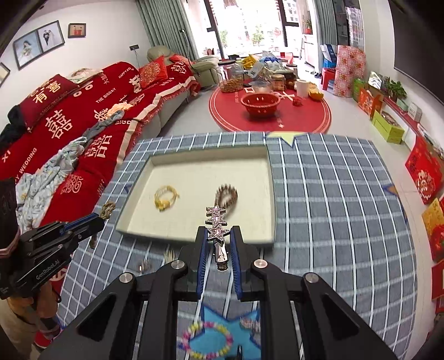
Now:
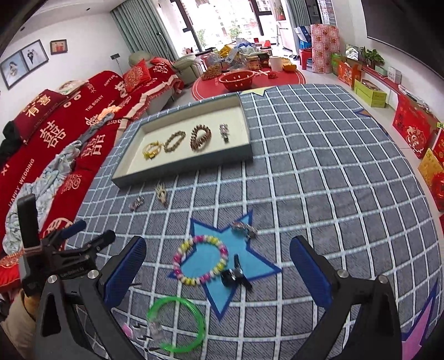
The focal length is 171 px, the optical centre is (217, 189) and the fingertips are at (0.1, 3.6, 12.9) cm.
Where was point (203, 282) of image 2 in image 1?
[209, 358]
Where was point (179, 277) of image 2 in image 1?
[188, 351]
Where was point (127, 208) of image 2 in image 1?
[132, 265]
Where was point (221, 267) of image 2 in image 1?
[226, 351]
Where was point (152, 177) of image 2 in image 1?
[161, 240]
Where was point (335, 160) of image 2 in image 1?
[351, 260]
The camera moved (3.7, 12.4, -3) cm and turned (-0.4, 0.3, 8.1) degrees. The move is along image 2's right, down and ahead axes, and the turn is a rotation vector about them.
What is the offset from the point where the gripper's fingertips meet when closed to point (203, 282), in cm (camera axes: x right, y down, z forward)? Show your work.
Same point in image 1: (209, 358)
Lens distortion: too large to triangulate
Depth by eye ~ 17.8 cm
Right of the camera ~ -1.6 cm
Down from the camera ~ 10.9 cm
From the fingertips = (right, down, depth) - fingertips = (-1.6, 10.9, 17.8) - (0.1, 3.6, 12.9) = (-1.7, 7.3, 4.9) cm
Between the fingers? no
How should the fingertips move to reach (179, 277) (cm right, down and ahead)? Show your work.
Same point in image 1: (188, 351)
Lens distortion: too large to triangulate
Depth by eye ~ 18.7 cm
Right of the camera ~ -4.6 cm
Down from the camera ~ 10.9 cm
From the fingertips = (right, down, depth) - fingertips = (-4.6, 10.9, 18.7) - (0.1, 3.6, 12.9) = (-4.7, 7.3, 5.8) cm
Between the fingers? no
